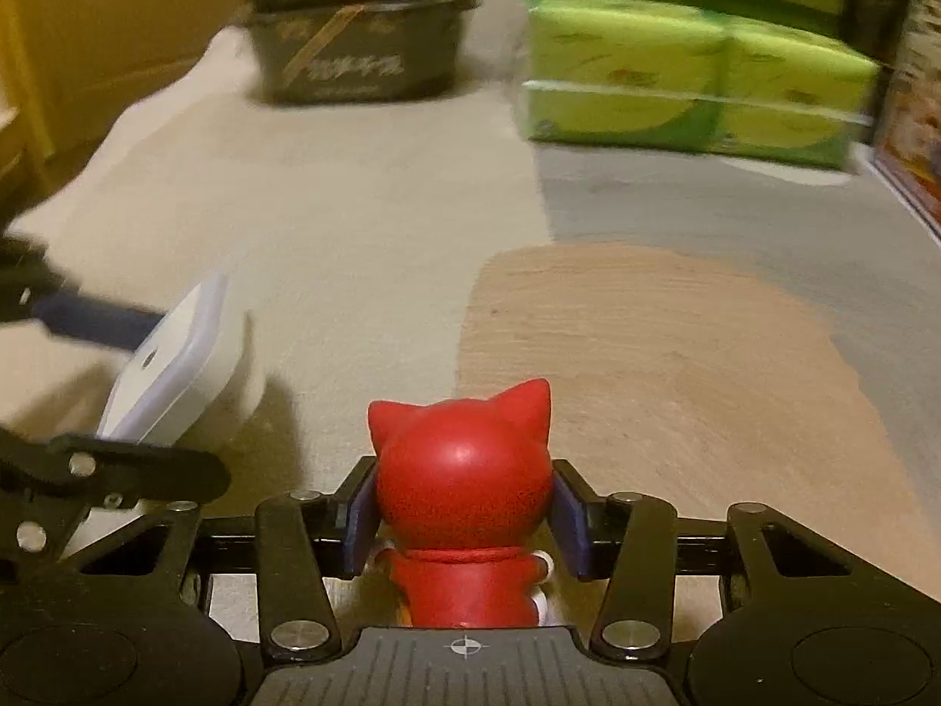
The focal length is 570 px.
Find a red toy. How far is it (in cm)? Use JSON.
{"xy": [464, 469], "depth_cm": 10.9}
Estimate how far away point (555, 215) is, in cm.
29.1
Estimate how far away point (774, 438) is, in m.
0.187
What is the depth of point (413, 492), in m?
0.110
